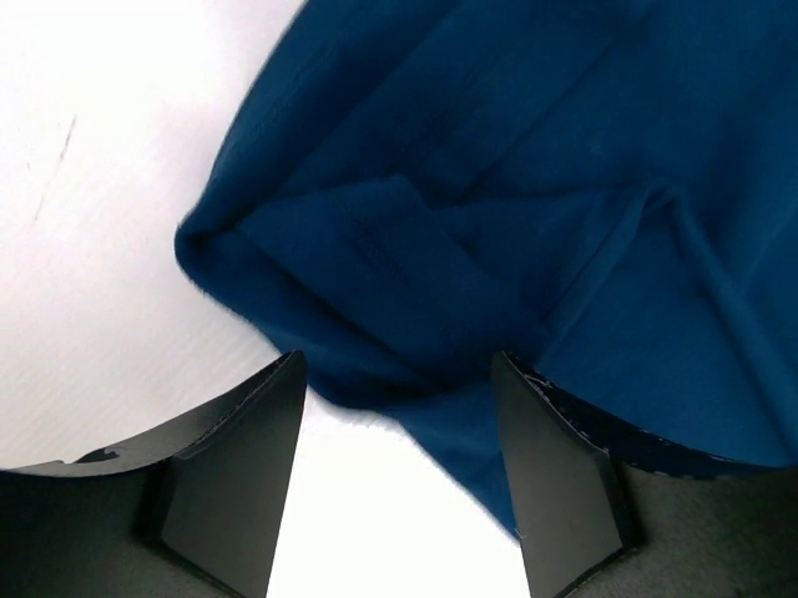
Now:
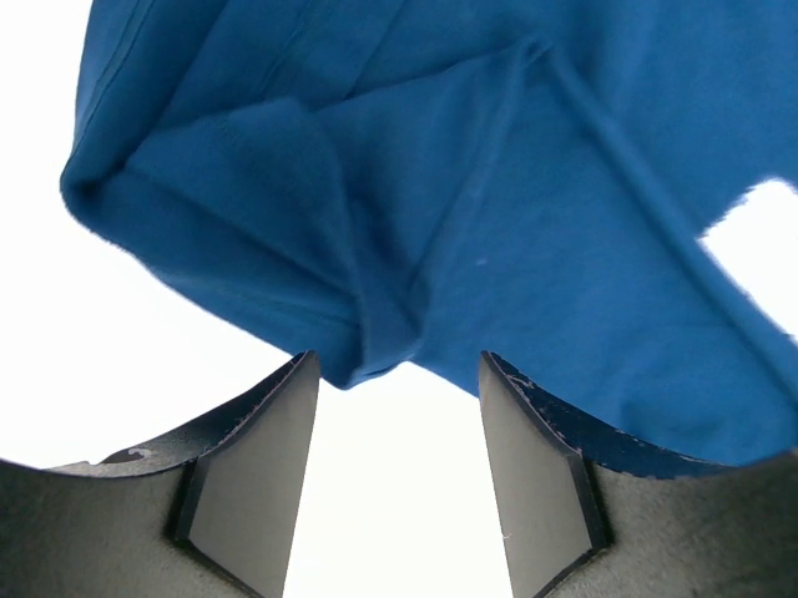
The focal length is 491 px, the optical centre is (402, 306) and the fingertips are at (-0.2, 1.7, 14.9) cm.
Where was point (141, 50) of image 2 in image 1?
[276, 132]
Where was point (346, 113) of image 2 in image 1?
[451, 217]
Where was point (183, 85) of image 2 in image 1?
[304, 166]
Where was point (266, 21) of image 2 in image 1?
[394, 121]
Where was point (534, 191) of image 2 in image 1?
[629, 336]
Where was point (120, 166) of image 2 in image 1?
[230, 226]
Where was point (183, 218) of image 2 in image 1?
[277, 284]
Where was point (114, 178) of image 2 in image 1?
[222, 236]
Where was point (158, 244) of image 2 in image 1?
[252, 305]
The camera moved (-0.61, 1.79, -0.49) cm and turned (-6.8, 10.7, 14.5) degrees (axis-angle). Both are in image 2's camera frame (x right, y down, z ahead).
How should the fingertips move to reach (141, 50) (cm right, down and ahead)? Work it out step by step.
Match in image 1: (276, 132)
Lens distortion: small
Without the rotation = (276, 132) rotated by (6.8, -10.7, -14.5) degrees = (109, 102)
Shift in y = 102 − 50 = 52 px
Pixels from centre = 102 − 306 = -204 px
Depth = (focal length × move down − pixels from centre × move ahead) ÷ shift = (491 × 1.79 − (-204) × (-0.49)) ÷ 52 = (878.89 − 99.96) ÷ 52 = 778.93 ÷ 52 = 15.0 cm
Right of the camera ≈ -8.1 cm
Down from the camera ≈ -8.0 cm
From the fingertips = (right, down, depth) − fingertips = (-8.1, -8.0, 15.0) − (-0.2, 1.7, 14.9) = (-7.9, -9.7, 0.1) cm
Would closing now pinch that exact spot? no
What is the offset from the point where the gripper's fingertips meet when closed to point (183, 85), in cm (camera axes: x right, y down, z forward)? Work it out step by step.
Match in image 1: (304, 166)
Lens distortion: small
Without the rotation = (304, 166) rotated by (6.8, -10.7, -14.5) degrees = (154, 134)
Shift in y = 134 − 85 = 49 px
Pixels from centre = 134 − 306 = -172 px
Depth = (focal length × move down − pixels from centre × move ahead) ÷ shift = (491 × 1.79 − (-172) × (-0.49)) ÷ 49 = (878.89 − 84.28) ÷ 49 = 794.61 ÷ 49 = 16.2 cm
Right of the camera = (x − centre x) × depth ÷ focal length = (183 − 402) × 16.2 ÷ 491 = -7.2 cm
Down from the camera = (y − centre y) × depth ÷ focal length = (85 − 306) × 16.2 ÷ 491 = -7.3 cm
From the fingertips = (right, down, depth) − fingertips = (-7.2, -7.3, 16.2) − (-0.2, 1.7, 14.9) = (-7.0, -9.0, 1.3) cm
Would closing now pinch that exact spot? no
